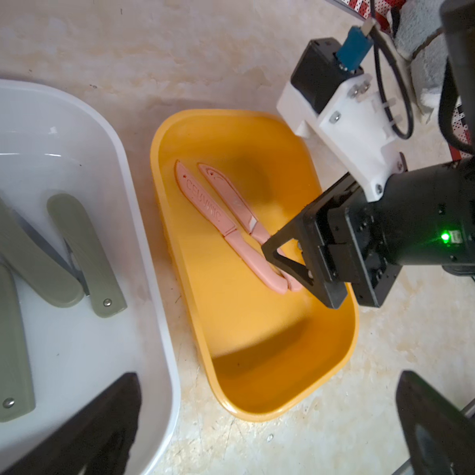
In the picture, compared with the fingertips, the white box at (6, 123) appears higher.
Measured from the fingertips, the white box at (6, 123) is 9.3 inches away.
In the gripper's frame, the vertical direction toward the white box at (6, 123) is up.
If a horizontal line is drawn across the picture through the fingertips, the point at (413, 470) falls below it.
